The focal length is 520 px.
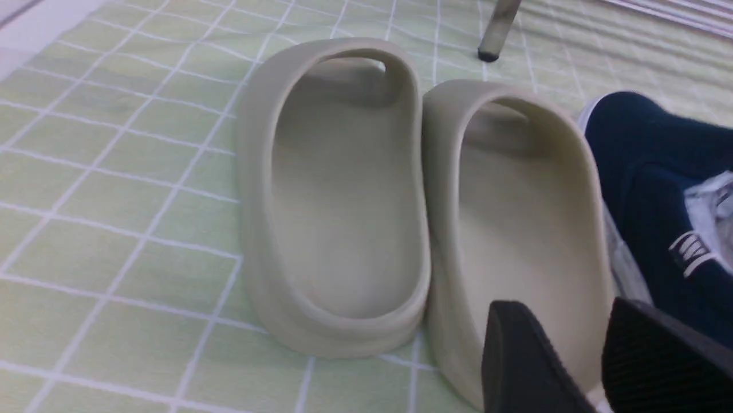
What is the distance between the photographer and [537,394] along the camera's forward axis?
8.5cm

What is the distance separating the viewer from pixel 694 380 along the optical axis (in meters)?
0.10

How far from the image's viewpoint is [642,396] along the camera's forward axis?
104mm

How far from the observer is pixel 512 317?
0.352 ft

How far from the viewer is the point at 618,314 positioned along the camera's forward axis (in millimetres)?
110

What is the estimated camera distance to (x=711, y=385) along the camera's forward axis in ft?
0.30

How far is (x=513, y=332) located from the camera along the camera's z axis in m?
0.10
